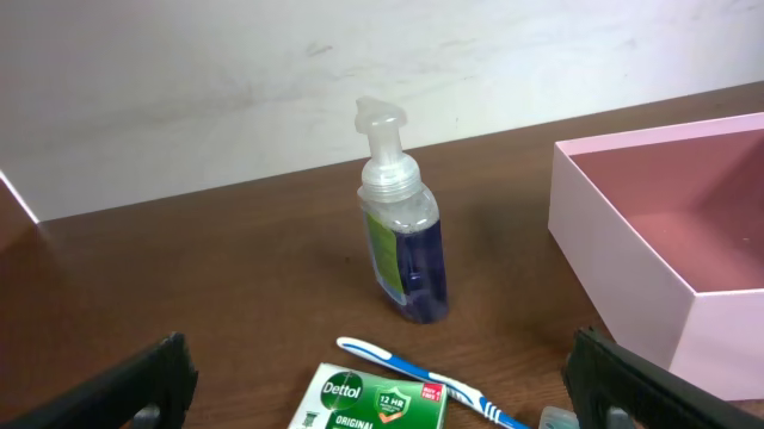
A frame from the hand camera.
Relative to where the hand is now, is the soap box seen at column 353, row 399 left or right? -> left
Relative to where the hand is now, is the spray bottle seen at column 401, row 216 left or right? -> right
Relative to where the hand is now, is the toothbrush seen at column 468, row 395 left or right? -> right
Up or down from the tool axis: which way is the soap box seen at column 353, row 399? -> down
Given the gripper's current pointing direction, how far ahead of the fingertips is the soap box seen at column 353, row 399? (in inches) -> 3.6
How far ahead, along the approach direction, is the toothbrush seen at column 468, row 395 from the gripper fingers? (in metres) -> 0.100
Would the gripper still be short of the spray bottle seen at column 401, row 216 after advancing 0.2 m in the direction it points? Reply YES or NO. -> NO
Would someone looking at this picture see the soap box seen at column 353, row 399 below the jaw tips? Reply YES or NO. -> YES
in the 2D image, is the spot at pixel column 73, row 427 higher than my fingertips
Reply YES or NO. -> NO
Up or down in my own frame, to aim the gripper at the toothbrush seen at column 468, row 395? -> down
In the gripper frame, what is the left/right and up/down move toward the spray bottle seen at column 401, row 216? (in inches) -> 0.5 right and 1.7 down
